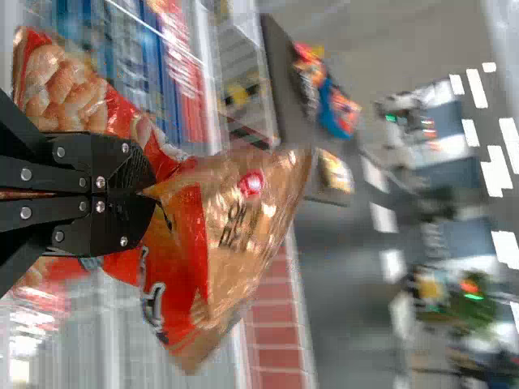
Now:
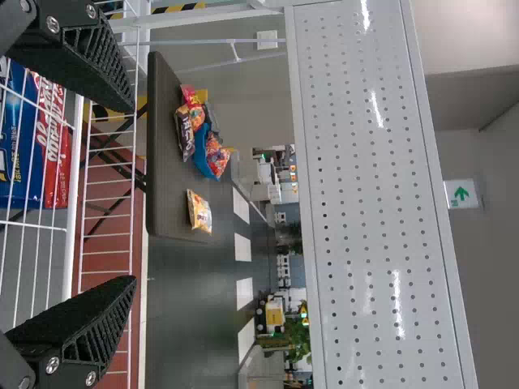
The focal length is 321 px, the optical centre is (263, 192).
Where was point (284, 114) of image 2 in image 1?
[414, 48]
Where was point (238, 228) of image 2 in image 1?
[375, 198]
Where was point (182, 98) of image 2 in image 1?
[297, 56]
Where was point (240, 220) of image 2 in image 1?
[375, 189]
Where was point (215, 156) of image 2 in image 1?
[342, 110]
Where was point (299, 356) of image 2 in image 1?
[469, 333]
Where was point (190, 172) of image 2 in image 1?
[320, 132]
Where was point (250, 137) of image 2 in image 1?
[376, 88]
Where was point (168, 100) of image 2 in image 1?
[286, 63]
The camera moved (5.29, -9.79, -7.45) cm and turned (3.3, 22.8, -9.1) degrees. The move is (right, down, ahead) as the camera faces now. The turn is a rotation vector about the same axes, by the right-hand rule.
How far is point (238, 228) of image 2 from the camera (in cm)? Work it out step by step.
Same point in image 1: (375, 198)
Lens distortion: small
With the camera's turn undone = (375, 198) rotated by (-3.3, -22.8, 9.1) degrees = (240, 223)
Disparity in y = 223 - 228 = -5 px, too small to triangulate
Depth ≈ 613.8 cm
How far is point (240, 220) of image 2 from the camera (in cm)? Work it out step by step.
Same point in image 1: (375, 189)
Lens distortion: small
With the camera's turn undone = (375, 189) rotated by (-3.3, -22.8, 9.1) degrees = (241, 214)
Disparity in y = 214 - 220 = -6 px, too small to triangulate
Depth ≈ 641.5 cm
